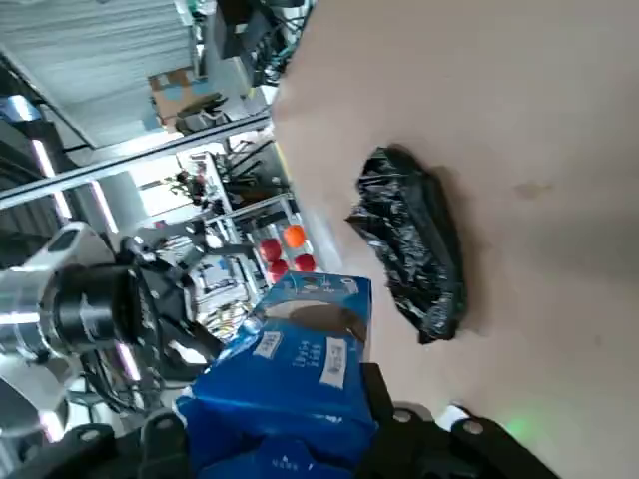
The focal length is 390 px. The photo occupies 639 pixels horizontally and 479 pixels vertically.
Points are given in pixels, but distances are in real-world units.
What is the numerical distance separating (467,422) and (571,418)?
608mm

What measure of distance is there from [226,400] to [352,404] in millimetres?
37

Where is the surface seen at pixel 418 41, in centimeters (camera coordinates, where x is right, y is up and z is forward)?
(14.6, 29.8, 57.3)

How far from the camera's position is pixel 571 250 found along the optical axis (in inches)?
18.25

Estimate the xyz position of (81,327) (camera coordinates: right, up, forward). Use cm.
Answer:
(-18.7, -6.8, 29.9)

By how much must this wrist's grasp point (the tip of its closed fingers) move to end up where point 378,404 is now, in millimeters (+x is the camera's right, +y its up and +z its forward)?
(26, 6, -41)

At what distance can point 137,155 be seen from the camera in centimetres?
124.1

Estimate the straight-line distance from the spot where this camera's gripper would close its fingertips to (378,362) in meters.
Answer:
1.23

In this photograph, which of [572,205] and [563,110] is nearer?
[563,110]

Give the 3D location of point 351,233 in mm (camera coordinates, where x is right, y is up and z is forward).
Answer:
(89, 23, 1110)

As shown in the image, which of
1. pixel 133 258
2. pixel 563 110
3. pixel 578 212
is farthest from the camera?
pixel 578 212

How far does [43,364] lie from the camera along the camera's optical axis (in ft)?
1.02

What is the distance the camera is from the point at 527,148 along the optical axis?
469 millimetres

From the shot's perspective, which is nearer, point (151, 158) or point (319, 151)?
point (319, 151)

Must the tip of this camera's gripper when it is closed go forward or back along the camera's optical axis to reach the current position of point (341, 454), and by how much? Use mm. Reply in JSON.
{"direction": "back", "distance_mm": 48}

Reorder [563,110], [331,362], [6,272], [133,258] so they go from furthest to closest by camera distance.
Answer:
[563,110] → [133,258] → [6,272] → [331,362]

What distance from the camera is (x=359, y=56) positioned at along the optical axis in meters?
0.73

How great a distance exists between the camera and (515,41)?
0.43 meters

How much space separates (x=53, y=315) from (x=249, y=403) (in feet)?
0.86

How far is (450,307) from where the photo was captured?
665 millimetres

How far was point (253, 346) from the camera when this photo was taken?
0.485ft

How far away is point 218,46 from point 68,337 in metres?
1.21

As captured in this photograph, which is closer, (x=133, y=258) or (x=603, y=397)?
(x=133, y=258)

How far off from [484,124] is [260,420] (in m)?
0.52

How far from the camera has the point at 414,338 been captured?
0.97 m

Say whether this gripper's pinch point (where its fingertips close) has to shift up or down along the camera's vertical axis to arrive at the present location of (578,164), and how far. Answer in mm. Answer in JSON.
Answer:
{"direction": "up", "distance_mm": 138}

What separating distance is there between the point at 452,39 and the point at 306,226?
836mm
